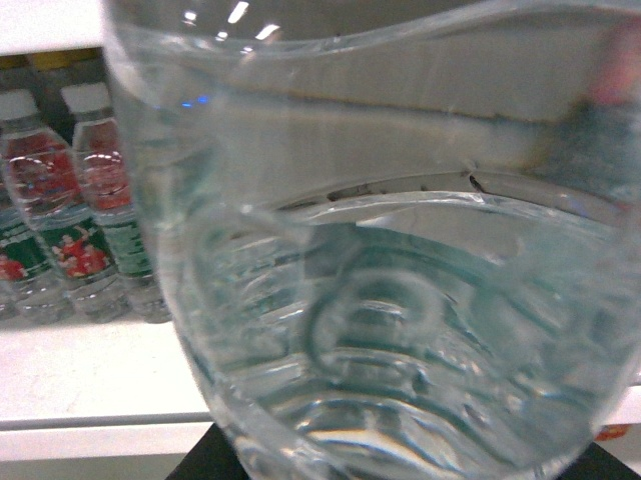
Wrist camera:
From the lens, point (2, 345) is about 398 mm away.
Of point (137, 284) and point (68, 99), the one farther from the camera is point (137, 284).
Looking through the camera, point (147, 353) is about 374 mm away.
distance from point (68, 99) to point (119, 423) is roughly 259 mm
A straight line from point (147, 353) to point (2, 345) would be 158 mm long.
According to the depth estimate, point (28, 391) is 348 mm from the camera.
